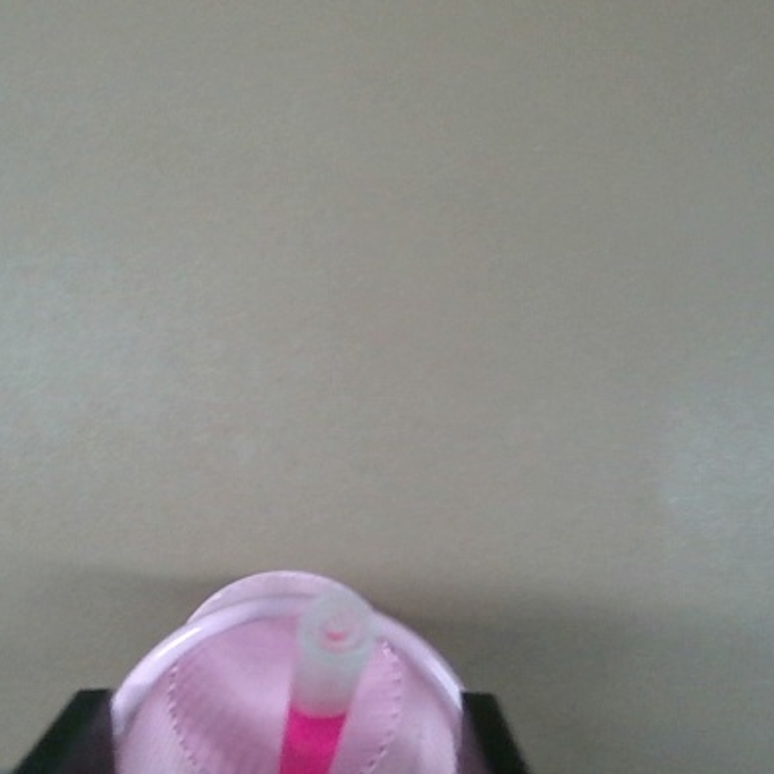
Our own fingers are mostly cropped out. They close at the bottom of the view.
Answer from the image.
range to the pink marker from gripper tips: 32 millimetres.
